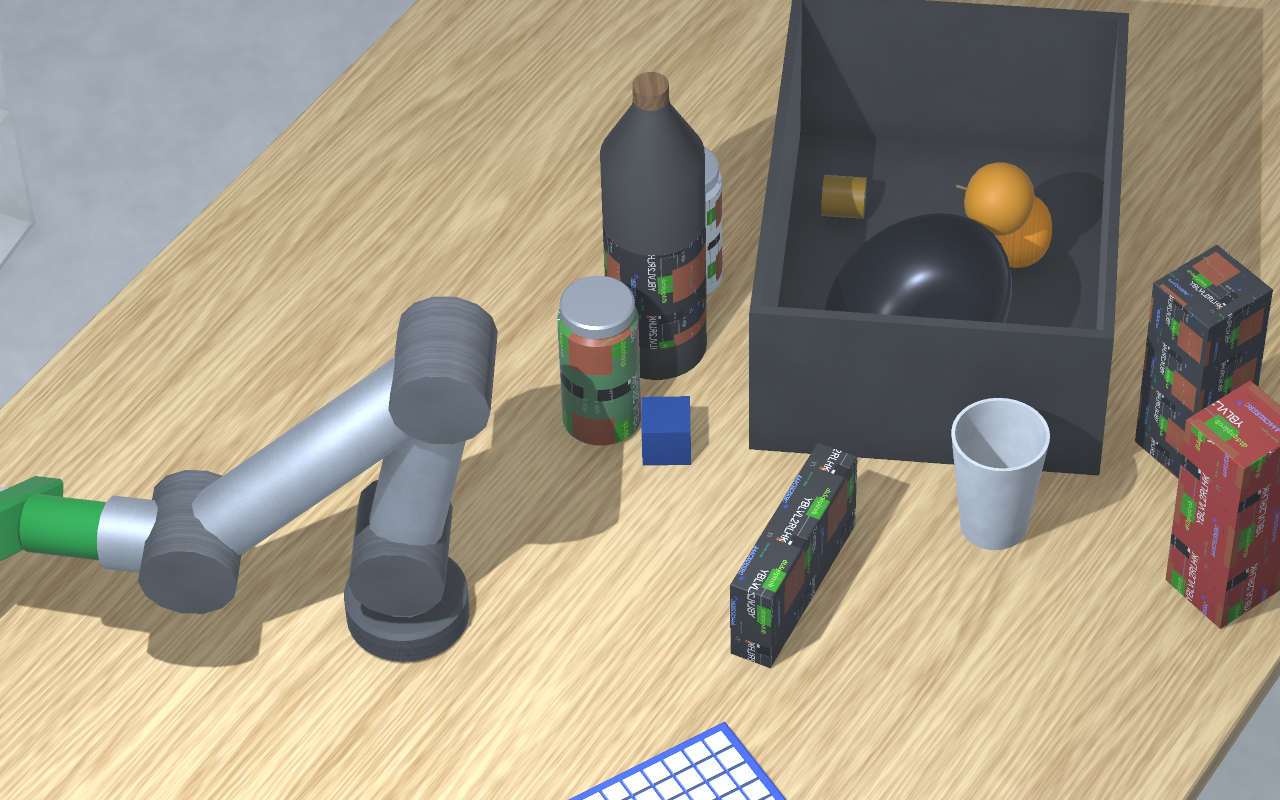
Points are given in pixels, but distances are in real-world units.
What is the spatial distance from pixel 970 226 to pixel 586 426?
0.381 meters

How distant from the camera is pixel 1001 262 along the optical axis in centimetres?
324.1

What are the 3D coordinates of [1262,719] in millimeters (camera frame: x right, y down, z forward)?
(626, 321, 3768)

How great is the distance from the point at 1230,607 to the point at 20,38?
197.9cm

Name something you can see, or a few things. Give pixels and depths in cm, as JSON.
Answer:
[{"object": "bottle", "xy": [657, 226], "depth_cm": 313.7}, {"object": "jar", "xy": [599, 360], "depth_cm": 313.9}]

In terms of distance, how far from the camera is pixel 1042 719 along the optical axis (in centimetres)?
301.8

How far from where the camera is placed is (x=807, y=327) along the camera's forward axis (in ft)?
10.169

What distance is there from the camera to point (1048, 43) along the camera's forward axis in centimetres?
335.9

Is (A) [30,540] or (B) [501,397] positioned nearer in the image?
(A) [30,540]

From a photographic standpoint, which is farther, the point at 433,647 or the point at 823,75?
the point at 823,75

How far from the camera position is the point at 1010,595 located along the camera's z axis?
3.106 m

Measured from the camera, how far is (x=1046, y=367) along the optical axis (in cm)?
310.1

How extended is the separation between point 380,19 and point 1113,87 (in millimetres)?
1395

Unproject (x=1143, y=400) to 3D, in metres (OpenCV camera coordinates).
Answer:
(0.426, 0.000, 3.172)

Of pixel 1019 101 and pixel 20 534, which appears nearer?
pixel 20 534

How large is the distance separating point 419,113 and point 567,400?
1.438 feet

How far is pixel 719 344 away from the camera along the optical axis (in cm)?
330.4

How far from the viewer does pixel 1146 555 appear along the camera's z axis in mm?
3132
